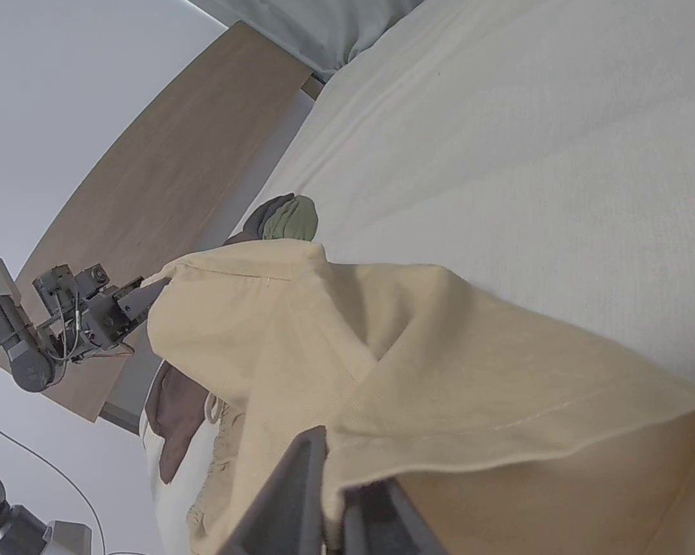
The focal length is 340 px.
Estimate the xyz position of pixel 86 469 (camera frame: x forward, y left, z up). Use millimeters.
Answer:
(762, 770, -591)

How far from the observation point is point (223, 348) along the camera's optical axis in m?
0.238

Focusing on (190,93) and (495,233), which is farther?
(190,93)

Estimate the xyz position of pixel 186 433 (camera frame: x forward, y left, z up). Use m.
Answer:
(0.444, 0.236, -0.234)

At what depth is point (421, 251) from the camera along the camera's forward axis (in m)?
0.268

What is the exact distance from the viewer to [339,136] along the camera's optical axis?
652 mm

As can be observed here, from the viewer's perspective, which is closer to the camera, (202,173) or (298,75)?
(202,173)

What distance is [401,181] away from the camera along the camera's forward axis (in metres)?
0.353

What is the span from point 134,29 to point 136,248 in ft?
2.981

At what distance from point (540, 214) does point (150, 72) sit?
1371mm

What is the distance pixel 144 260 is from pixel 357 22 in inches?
43.17

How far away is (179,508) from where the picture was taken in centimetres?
36.0

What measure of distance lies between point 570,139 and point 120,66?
4.578 ft

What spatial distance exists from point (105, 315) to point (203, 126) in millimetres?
909

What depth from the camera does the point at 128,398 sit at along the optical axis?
2.696 ft

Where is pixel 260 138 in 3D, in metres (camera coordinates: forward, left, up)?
(1.120, 0.312, 0.497)

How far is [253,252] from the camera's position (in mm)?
260

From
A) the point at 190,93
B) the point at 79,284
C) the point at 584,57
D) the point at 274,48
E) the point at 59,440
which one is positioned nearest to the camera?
the point at 584,57

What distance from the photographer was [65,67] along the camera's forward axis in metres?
0.814

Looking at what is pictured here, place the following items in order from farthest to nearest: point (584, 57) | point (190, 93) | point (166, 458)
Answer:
1. point (190, 93)
2. point (166, 458)
3. point (584, 57)

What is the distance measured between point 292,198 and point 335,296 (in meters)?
0.456

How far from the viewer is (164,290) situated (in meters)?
0.328

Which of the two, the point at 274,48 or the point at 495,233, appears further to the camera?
the point at 274,48
